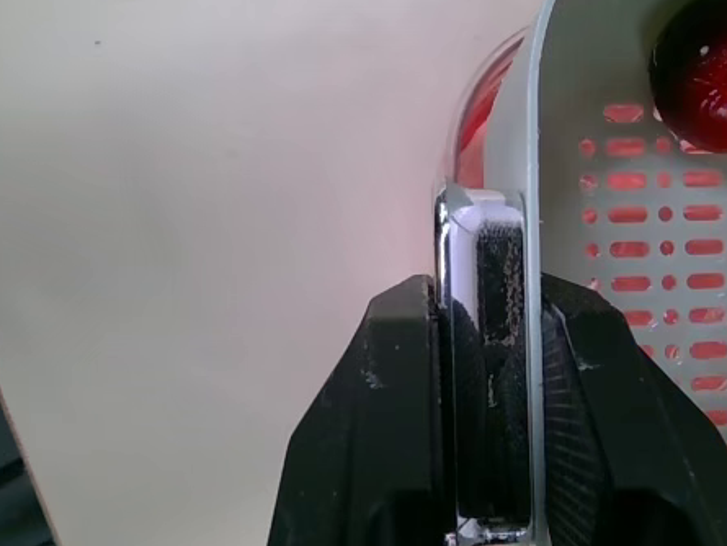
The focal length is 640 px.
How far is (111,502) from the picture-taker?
0.726 ft

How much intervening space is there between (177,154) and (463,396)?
172 millimetres

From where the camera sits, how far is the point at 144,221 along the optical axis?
0.220 metres

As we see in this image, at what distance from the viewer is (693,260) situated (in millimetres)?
141

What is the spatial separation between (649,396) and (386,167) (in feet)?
0.536

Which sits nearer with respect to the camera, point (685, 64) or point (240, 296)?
point (685, 64)

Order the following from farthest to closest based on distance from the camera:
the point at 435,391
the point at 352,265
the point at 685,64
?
the point at 352,265
the point at 685,64
the point at 435,391

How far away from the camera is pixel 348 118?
0.713 feet

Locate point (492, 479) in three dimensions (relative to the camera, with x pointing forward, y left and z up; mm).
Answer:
(73, -15, -24)

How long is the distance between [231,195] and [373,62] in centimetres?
6.6

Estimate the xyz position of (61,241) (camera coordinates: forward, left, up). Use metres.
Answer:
(0.220, 0.100, 0.011)

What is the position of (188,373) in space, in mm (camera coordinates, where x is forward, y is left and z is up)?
(220, 58, -33)

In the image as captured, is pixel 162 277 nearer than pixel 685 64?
No

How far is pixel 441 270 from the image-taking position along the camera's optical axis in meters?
0.077

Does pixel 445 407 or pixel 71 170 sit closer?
pixel 445 407

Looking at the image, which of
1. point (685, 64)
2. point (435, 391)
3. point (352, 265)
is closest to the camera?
point (435, 391)

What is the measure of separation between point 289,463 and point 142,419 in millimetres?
173

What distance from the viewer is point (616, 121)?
0.442 feet

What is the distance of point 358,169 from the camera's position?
217 mm

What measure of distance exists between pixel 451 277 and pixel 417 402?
18mm

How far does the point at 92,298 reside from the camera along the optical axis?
8.68 inches

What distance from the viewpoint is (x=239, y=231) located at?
0.219 metres
